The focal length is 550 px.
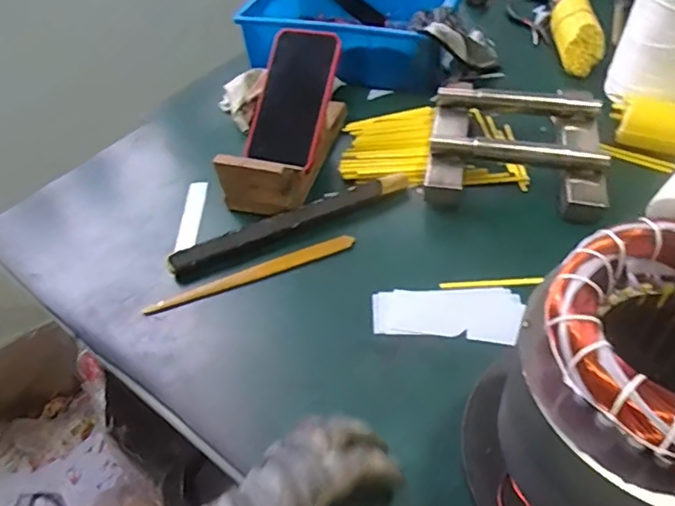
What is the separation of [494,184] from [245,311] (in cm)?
30.1

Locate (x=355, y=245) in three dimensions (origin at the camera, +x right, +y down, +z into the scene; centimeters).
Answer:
(1.8, -0.7, 55.6)

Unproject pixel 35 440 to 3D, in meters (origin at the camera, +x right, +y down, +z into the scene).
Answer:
(-0.530, 0.329, 0.969)

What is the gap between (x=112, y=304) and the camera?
0.539m

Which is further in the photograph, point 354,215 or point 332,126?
point 332,126

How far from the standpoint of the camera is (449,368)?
45.3cm

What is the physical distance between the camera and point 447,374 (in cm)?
44.7

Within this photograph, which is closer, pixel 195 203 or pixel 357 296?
pixel 357 296

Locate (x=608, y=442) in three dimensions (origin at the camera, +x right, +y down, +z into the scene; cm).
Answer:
(13.3, 9.3, 27.1)

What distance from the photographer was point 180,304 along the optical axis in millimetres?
528

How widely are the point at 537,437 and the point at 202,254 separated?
0.355 metres

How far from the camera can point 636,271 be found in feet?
1.039

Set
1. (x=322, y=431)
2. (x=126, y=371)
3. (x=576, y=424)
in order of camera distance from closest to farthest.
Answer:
(x=576, y=424), (x=322, y=431), (x=126, y=371)

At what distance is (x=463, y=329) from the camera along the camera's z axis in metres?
0.479

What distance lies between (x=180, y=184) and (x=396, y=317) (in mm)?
314

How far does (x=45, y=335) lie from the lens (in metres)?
0.918

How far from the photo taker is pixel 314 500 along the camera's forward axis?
1.087ft

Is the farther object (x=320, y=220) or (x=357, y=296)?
(x=320, y=220)

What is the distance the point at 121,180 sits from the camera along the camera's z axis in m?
0.660

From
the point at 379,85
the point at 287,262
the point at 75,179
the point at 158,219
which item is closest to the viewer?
the point at 287,262

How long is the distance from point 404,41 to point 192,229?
0.370 metres

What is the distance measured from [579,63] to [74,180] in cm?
65.5

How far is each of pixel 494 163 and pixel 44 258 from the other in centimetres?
49.4
